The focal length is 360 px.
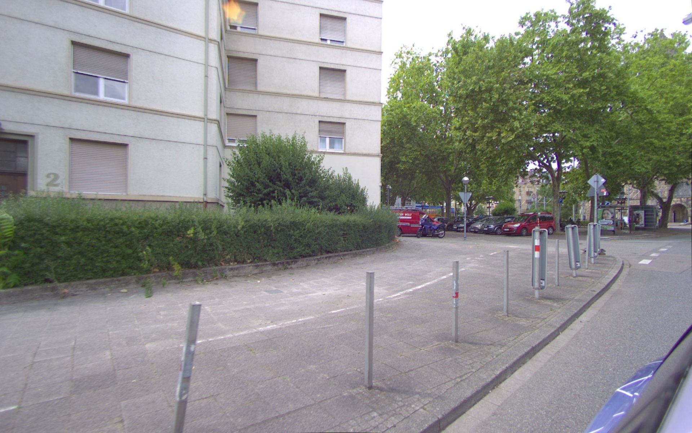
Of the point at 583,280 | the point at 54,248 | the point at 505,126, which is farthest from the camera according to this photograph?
the point at 505,126

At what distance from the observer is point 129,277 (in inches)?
245

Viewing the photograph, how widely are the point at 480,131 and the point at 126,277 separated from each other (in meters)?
24.7

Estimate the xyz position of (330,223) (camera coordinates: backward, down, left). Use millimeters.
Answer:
(-10221, 318, 302)

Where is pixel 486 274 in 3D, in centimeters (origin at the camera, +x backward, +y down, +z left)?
(-826, 137, -336)

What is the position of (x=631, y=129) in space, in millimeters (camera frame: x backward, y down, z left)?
(-30208, -6713, -24477)

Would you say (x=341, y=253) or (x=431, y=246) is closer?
(x=341, y=253)

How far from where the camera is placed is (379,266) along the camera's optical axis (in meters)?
9.17

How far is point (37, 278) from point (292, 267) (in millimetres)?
4668

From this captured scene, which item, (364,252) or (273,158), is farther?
(364,252)

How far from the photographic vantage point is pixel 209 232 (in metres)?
7.33

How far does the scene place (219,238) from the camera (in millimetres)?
7378

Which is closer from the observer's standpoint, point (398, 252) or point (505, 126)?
point (398, 252)

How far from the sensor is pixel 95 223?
597 centimetres

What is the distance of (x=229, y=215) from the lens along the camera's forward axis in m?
7.71

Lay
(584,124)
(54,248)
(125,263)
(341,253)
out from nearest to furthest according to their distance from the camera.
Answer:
(54,248) → (125,263) → (341,253) → (584,124)

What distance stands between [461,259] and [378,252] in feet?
8.56

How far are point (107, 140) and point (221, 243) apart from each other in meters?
7.78

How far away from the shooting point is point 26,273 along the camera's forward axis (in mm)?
5442

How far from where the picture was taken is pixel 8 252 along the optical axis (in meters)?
5.18

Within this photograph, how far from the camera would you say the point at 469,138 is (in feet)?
92.9

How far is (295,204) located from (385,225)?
4935 mm

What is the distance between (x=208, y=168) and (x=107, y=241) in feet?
26.8
